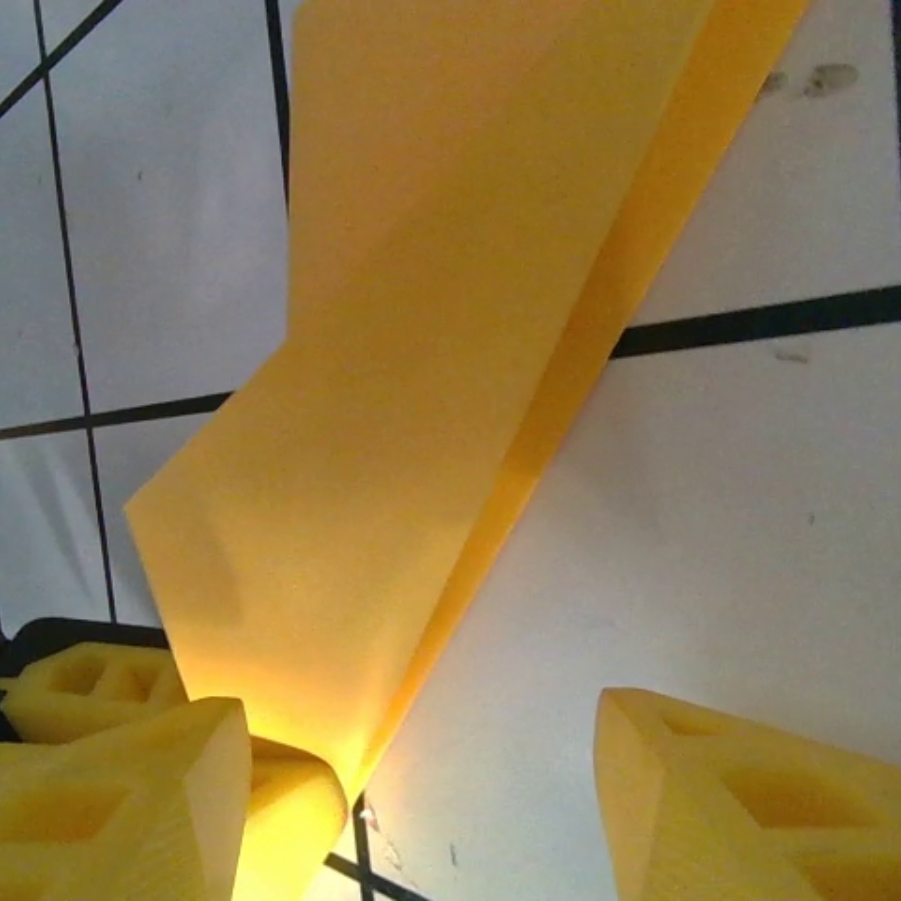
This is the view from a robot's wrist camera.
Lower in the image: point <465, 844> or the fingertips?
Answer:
Point <465, 844>.
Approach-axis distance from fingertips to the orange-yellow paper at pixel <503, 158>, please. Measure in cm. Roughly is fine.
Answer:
4 cm.
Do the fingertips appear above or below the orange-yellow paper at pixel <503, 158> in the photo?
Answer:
Below.
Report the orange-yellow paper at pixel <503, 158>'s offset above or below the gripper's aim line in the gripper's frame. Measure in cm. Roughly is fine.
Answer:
Up 6 cm.
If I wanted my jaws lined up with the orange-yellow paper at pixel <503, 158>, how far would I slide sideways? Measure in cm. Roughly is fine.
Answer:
Right 1 cm.
